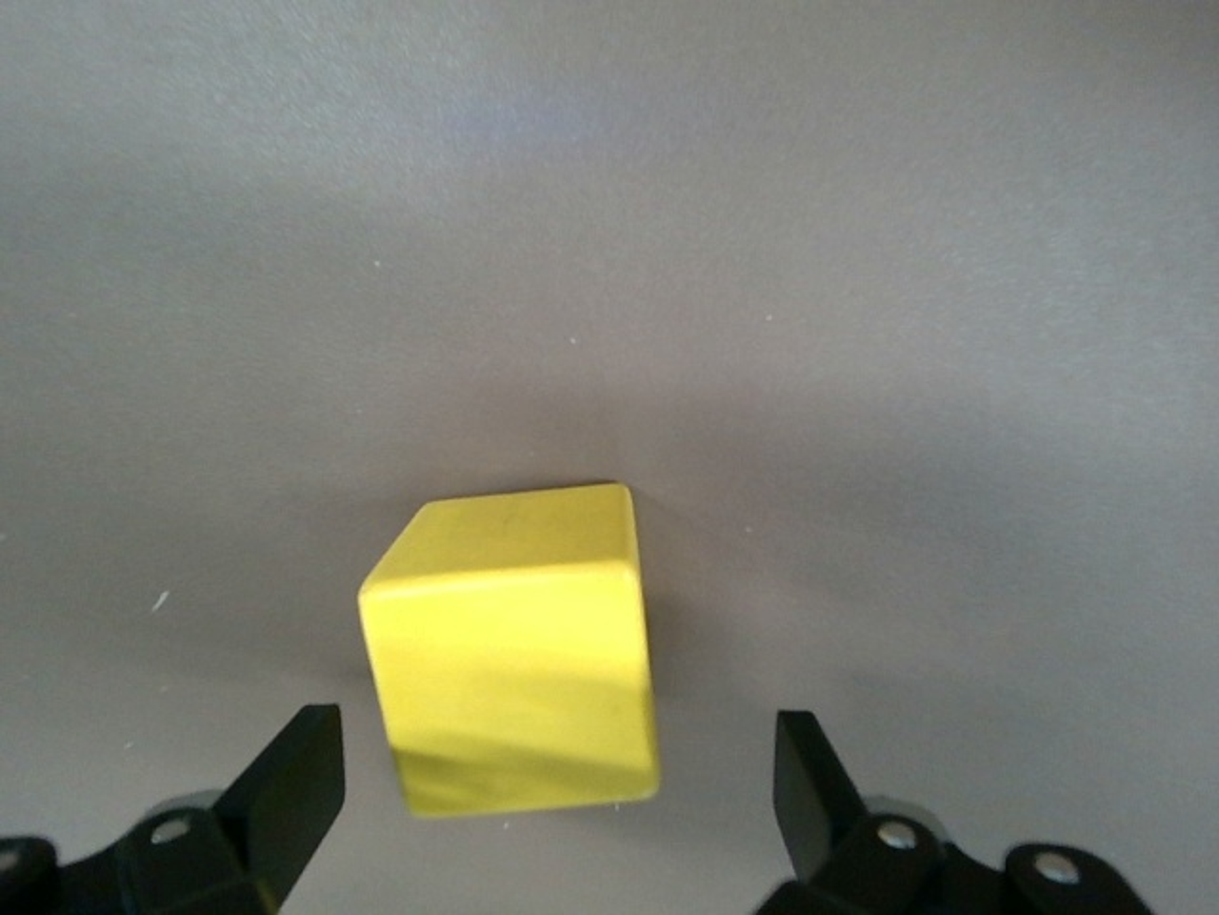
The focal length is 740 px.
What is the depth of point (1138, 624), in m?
0.18
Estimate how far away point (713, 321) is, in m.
0.16
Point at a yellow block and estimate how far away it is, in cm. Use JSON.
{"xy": [501, 610], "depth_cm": 12.9}
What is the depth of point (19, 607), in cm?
18.0
